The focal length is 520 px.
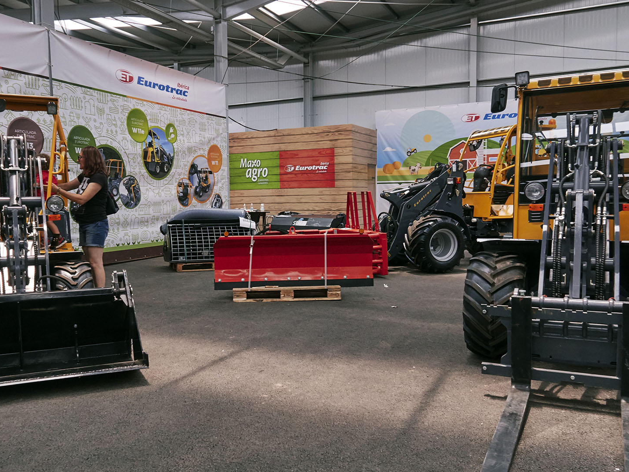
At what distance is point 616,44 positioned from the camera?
1589 cm

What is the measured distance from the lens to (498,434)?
292cm

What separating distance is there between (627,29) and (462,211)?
10.0 metres

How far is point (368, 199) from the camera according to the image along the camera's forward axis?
1003 centimetres

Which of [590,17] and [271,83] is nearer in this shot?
[590,17]

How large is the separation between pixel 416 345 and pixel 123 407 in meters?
2.74

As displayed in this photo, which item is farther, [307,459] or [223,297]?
[223,297]

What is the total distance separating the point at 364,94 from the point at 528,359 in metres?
17.7

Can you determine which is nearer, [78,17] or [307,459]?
[307,459]

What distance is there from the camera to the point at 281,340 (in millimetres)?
5091

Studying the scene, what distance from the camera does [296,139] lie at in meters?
15.8

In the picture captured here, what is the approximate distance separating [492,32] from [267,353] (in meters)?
16.4

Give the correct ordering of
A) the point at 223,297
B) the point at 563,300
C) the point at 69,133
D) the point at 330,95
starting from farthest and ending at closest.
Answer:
1. the point at 330,95
2. the point at 69,133
3. the point at 223,297
4. the point at 563,300

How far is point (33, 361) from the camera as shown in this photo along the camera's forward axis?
3785mm

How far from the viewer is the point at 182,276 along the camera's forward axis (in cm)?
919

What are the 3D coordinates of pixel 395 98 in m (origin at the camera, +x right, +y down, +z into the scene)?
(2.97, -5.08, 19.42)

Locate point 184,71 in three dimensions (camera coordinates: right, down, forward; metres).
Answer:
(-5.78, -7.33, 22.71)

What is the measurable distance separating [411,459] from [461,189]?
26.4 ft

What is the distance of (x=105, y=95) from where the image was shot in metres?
10.6

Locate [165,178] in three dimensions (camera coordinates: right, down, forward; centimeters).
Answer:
(-360, -137, 1223)

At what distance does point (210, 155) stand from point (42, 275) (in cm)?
941

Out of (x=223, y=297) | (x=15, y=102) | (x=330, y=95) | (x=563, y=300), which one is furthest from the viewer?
(x=330, y=95)

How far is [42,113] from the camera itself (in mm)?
9236
